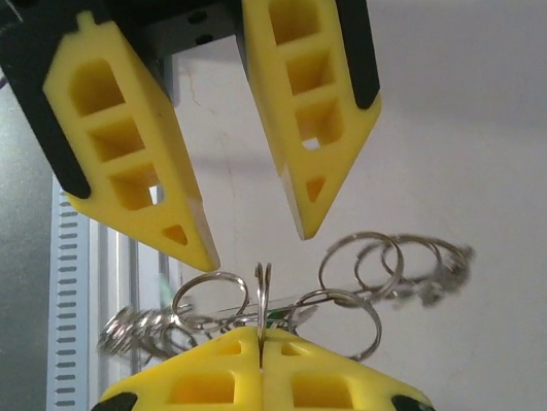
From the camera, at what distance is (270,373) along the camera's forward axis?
2.75 inches

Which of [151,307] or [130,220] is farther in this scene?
[151,307]

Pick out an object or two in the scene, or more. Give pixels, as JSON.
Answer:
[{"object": "keyring", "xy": [262, 285]}, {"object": "thin silvery strip", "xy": [275, 319]}]

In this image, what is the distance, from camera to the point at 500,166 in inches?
15.19

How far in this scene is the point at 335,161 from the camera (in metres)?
0.099

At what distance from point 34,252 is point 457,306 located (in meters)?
0.401

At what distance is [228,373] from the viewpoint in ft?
0.233

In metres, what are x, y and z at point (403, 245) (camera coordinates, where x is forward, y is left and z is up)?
(0.375, -0.118, -0.037)

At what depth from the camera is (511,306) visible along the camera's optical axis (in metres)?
0.360

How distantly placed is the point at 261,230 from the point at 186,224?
0.939 ft

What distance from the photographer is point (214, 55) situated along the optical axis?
0.422 meters

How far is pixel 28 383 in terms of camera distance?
36.3 cm

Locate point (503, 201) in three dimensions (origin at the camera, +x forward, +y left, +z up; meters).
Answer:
(0.379, -0.212, 0.004)

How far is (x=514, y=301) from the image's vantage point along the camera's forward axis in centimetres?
36.0

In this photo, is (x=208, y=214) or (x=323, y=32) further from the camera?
(x=208, y=214)

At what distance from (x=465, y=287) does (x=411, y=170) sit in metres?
0.116

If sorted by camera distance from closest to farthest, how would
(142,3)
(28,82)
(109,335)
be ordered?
1. (28,82)
2. (142,3)
3. (109,335)

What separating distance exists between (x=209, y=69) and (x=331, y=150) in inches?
14.00
